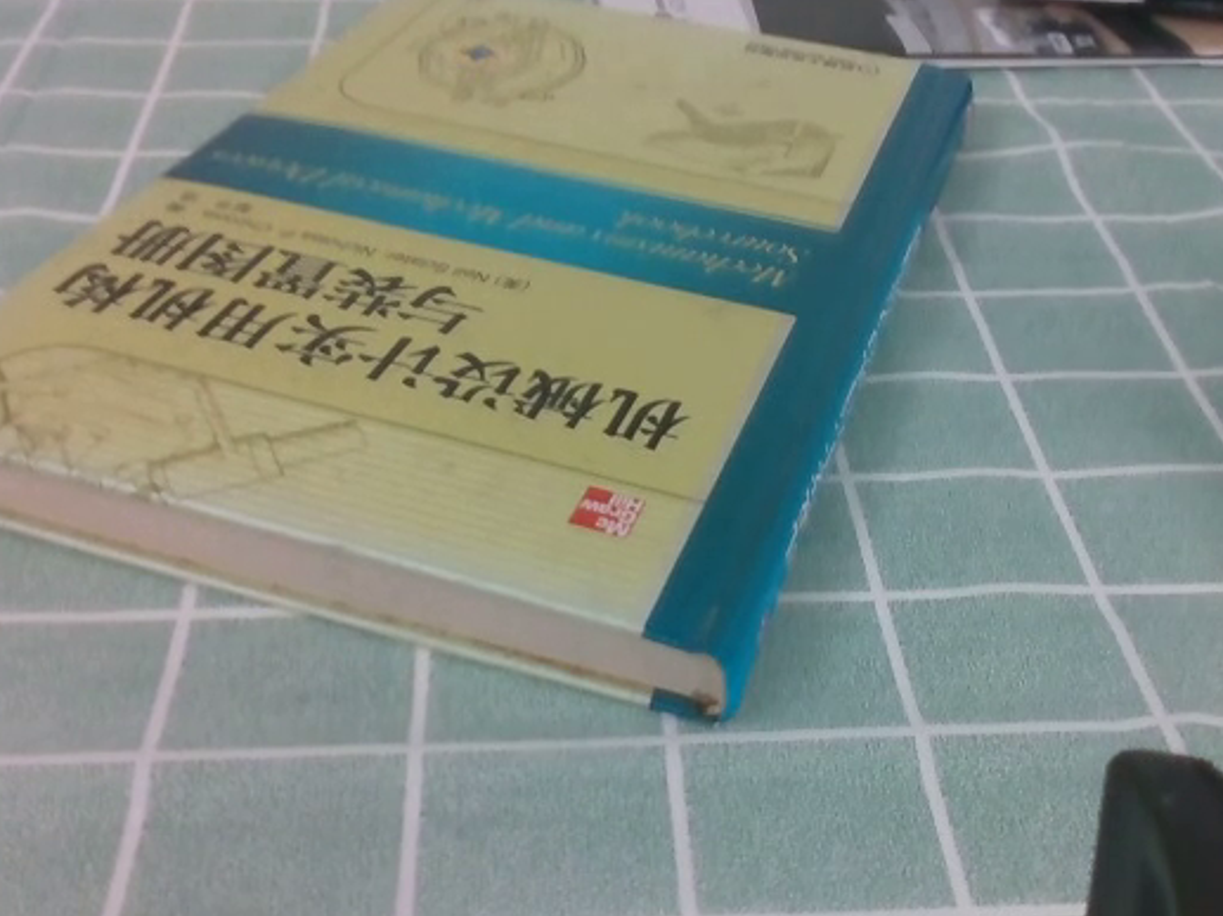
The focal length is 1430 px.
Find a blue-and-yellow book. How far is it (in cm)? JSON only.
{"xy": [476, 353], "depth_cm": 33.1}
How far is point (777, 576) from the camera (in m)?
0.291
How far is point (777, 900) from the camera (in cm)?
25.1
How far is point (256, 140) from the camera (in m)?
0.401
